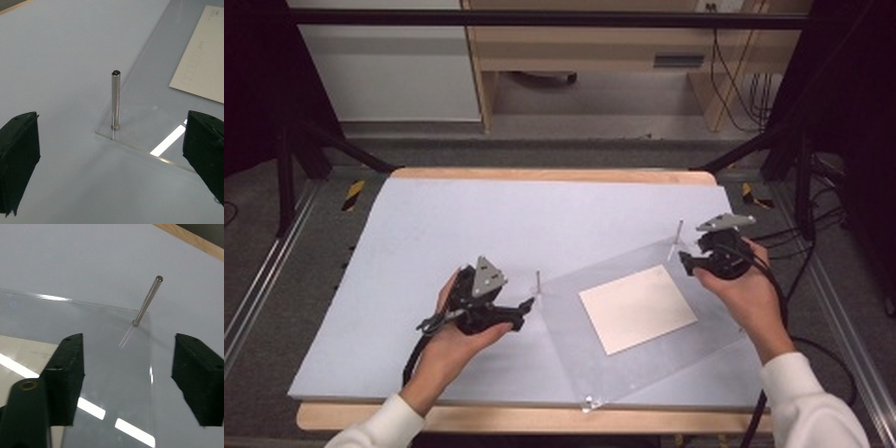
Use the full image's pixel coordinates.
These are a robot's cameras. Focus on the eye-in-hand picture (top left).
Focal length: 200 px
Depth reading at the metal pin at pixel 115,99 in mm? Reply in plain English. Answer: I'd estimate 157 millimetres.
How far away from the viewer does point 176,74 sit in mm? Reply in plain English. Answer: Roughly 233 millimetres from the viewpoint.
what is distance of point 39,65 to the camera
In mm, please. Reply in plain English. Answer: Somewhere near 247 millimetres.
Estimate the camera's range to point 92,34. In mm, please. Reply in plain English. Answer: 285 millimetres or so.
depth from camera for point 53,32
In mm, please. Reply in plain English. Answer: Roughly 291 millimetres from the viewpoint.
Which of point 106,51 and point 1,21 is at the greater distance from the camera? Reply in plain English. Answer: Looks like point 1,21.
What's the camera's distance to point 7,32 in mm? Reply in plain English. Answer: The depth is 297 millimetres.
